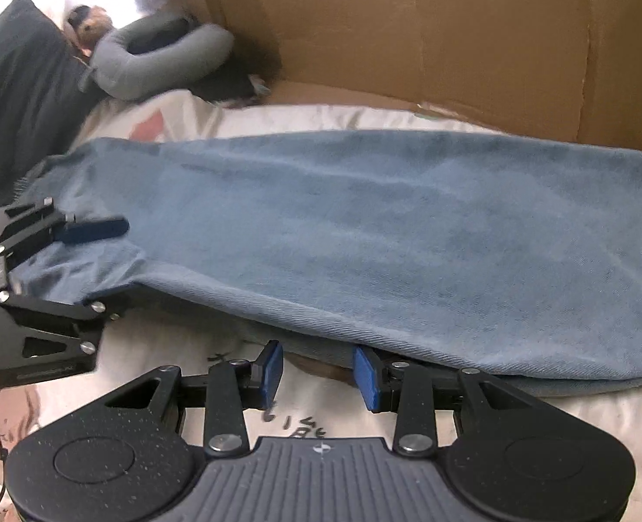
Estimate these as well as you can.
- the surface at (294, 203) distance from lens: 10.2 inches
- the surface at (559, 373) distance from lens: 4.8 inches
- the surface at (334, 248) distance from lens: 8.7 inches
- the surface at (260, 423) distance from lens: 6.6 inches
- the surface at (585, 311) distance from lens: 5.8 inches
